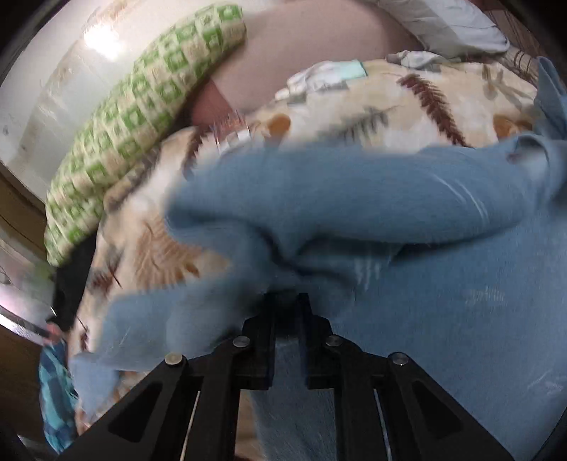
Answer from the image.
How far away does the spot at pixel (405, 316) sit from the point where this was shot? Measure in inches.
Estimated at 4.7 inches.
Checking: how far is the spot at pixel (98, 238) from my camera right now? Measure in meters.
Close to 0.343 meters.
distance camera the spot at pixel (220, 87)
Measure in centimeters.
Around 34.8 centimeters.
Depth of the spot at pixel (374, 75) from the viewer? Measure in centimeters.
About 27.8 centimeters from the camera.
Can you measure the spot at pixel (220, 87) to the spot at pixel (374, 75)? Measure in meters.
Around 0.300 meters, point to point.
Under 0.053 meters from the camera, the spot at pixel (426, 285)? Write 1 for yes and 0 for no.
0
